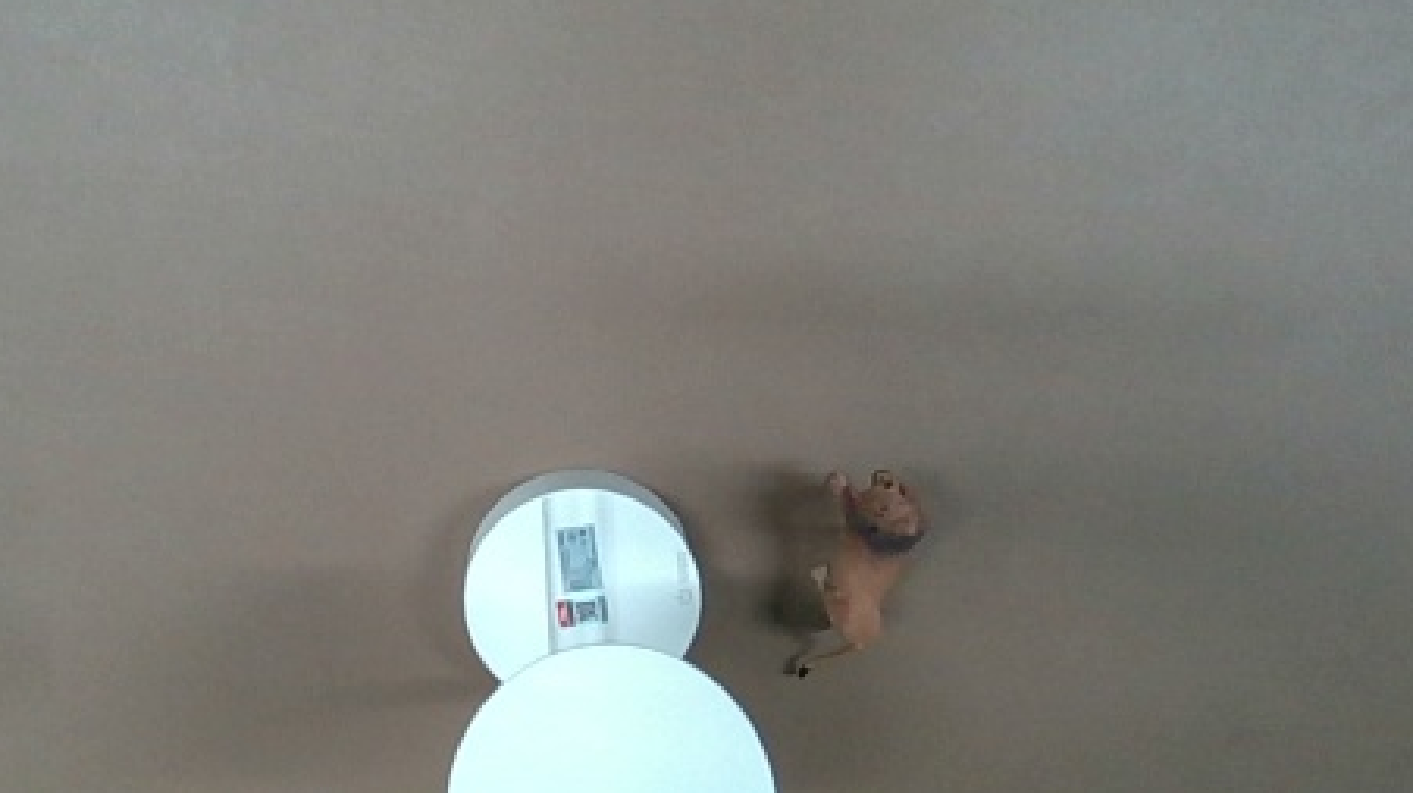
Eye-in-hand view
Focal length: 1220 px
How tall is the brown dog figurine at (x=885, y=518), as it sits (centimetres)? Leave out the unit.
7.4
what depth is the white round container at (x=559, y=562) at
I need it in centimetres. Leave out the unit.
60.7
